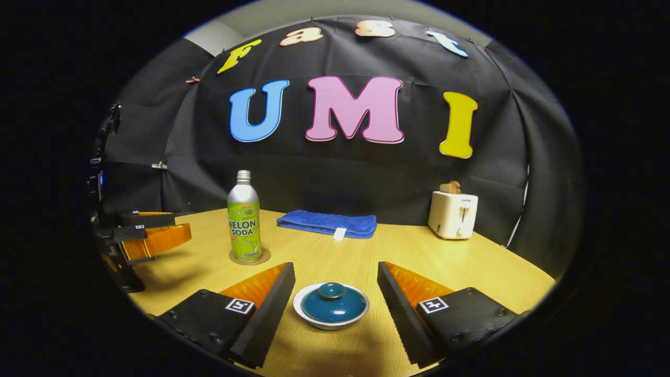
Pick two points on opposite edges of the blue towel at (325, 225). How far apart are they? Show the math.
True span ≈ 37.4 cm
Edge pixels: (276, 222), (375, 229)
Span in pixels = √((375 − 276)² + (229 − 222)²) = 99 px
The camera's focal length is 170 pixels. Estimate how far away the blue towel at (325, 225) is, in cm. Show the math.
Depth = focal length × true span / span in pixels = 170 × 37.4 / 99 = 64.2 cm
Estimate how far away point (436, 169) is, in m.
0.591
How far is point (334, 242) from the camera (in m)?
0.478
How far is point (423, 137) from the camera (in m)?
0.559
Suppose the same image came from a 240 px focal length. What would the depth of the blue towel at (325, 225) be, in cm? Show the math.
Depth = focal length × true span / span in pixels = 240 × 37.4 / 99 = 90.7 cm
